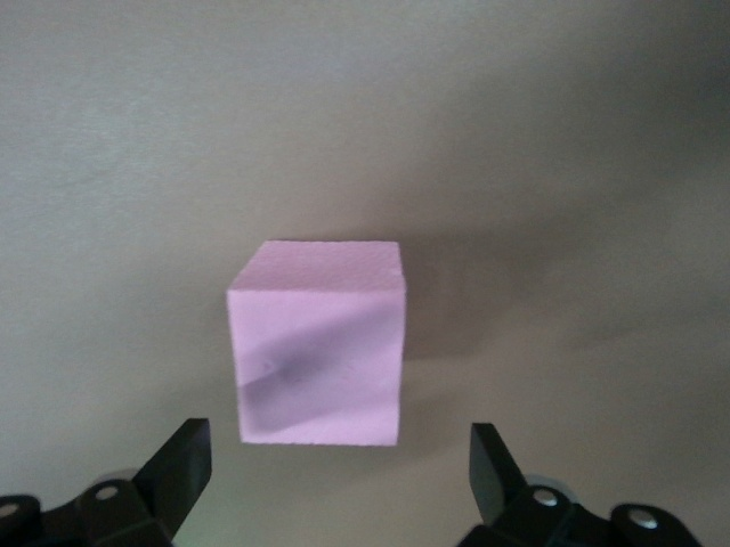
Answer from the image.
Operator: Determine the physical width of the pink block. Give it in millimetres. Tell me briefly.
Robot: Looks like 58 millimeters.
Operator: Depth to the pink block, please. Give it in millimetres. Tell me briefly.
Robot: 148 millimeters from the camera.
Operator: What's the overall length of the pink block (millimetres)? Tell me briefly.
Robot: Probably 81 millimeters.
